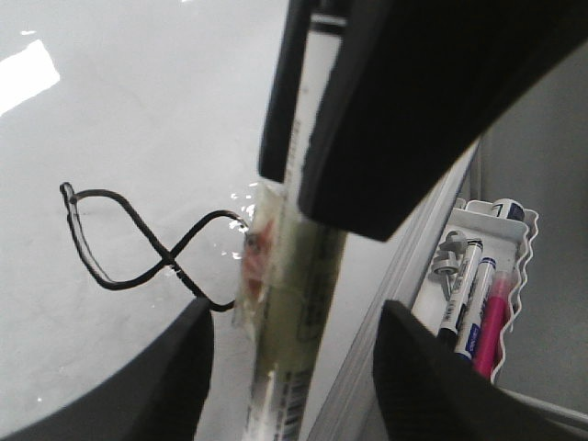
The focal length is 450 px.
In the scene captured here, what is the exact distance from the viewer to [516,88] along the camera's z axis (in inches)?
2.86

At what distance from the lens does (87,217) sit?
0.183 metres

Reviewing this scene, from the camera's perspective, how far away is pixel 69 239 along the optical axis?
0.176 meters

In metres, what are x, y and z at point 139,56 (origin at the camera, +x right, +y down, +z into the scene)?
(-0.077, -0.072, 0.226)

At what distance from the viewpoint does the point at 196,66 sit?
0.798ft

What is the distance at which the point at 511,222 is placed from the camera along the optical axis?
19.15 inches

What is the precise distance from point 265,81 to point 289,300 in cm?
19.4

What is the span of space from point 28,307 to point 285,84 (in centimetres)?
12.8

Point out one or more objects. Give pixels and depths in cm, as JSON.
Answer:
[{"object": "barrel", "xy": [294, 304], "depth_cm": 9.8}, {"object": "white holder", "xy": [511, 249], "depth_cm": 48.5}]

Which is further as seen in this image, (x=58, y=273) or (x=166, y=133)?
(x=166, y=133)

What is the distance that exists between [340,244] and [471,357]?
1.127ft

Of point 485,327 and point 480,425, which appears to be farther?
point 485,327

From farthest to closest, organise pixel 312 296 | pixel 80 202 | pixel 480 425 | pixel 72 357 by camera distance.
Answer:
pixel 80 202
pixel 72 357
pixel 312 296
pixel 480 425

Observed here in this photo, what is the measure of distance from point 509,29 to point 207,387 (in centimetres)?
9.7

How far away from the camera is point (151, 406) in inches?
2.69

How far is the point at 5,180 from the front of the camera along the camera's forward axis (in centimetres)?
17.2

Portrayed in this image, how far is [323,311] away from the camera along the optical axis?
0.101 meters

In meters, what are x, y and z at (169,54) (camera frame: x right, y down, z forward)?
(-0.065, -0.077, 0.237)
